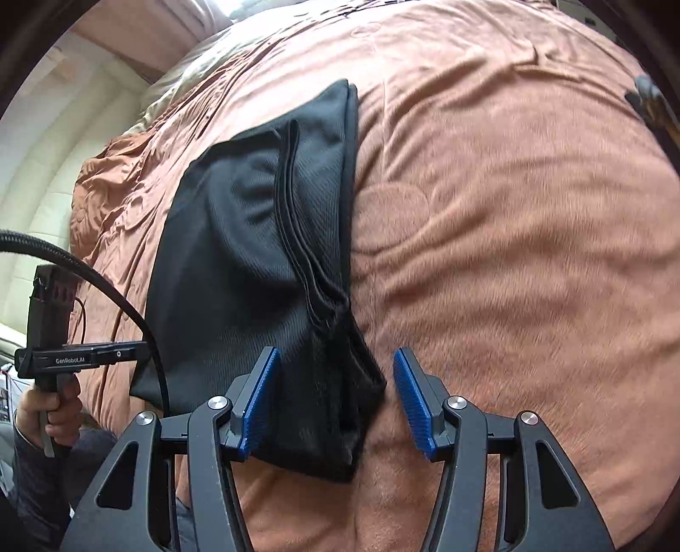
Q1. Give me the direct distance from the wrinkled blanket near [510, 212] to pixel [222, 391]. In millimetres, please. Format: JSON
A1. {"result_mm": 177}

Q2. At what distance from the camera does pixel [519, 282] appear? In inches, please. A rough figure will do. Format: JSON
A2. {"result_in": 4}

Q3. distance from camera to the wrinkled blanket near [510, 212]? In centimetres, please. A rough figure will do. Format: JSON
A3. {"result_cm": 11}

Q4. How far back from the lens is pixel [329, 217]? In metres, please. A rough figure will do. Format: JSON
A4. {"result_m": 0.13}

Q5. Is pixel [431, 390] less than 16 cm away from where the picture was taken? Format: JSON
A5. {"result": true}

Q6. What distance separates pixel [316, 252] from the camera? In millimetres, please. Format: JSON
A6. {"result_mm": 129}

